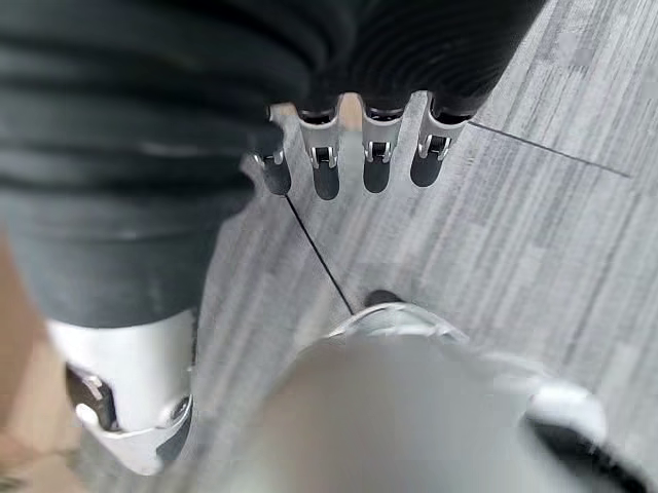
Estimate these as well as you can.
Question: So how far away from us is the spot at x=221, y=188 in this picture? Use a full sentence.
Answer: From the lens, the spot at x=221, y=188 is about 6.5 cm away.

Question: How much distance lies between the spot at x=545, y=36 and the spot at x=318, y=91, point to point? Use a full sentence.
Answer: Between the spot at x=545, y=36 and the spot at x=318, y=91, the distance is 79.4 cm.

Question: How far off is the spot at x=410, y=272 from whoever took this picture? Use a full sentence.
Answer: Judging by eye, the spot at x=410, y=272 is 63.3 cm from the camera.

